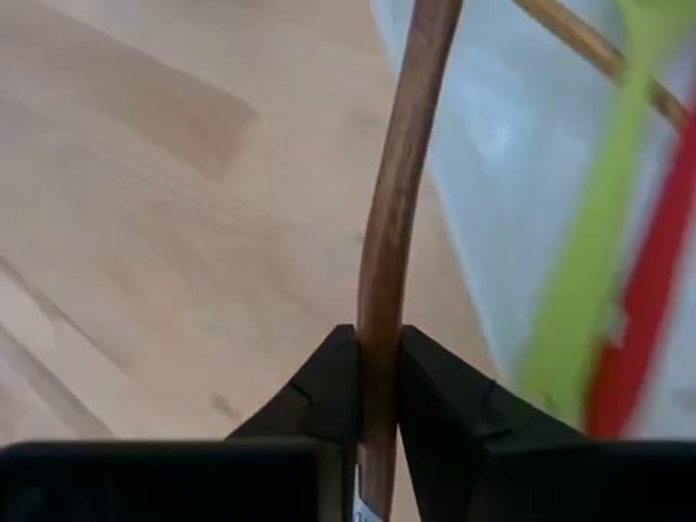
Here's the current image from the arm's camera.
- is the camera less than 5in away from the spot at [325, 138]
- No
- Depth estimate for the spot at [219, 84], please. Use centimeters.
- That's 29cm.
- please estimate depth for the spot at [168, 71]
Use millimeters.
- Maybe 303mm.
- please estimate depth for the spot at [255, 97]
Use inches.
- 11in or so.
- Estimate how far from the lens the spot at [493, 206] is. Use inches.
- Somewhere near 8in.
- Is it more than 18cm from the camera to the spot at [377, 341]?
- No
